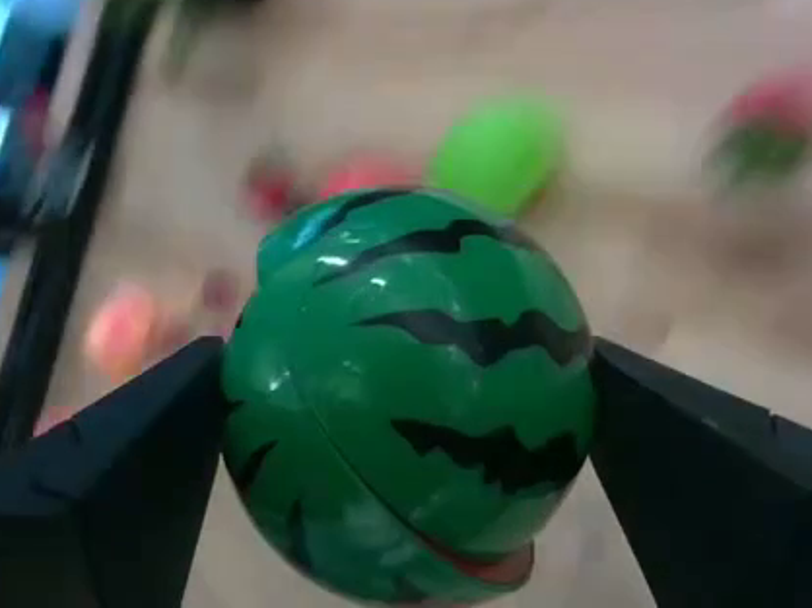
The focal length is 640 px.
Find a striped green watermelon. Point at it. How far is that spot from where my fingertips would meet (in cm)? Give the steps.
Where the fingertips would meet: pixel (417, 365), depth: about 10.9 cm
Striped green watermelon: pixel (406, 418), depth: about 8.0 cm
Forward = object depth - fingertip depth = 8.0 - 10.9 = -2.9 cm
Right of the fingertips: about -0.4 cm
Down from the fingertips: about 0.2 cm
Straight-line distance = sqrt(forward^2 + right^2 + down^2) = sqrt((-2.9)^2 + (-0.4)^2 + 0.2^2) = 2.9 cm
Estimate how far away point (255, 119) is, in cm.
46.3
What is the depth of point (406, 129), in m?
0.365
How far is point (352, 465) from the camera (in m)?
0.081
